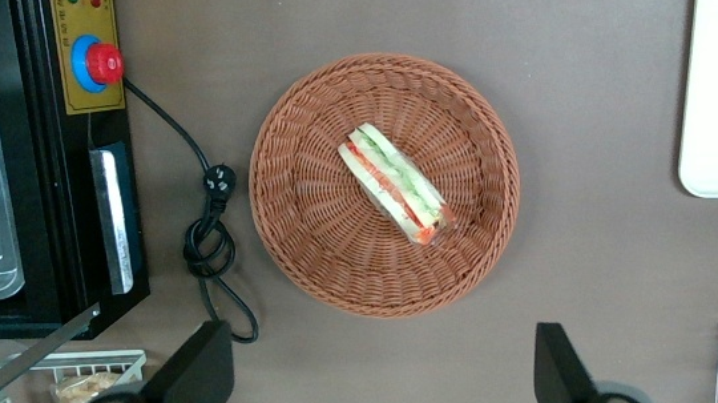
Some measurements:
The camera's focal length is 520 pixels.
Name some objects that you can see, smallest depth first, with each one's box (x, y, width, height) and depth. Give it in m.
- wrapped sandwich: [339, 124, 116, 121]; 0.521 m
- brown wicker basket: [250, 53, 270, 265]; 0.607 m

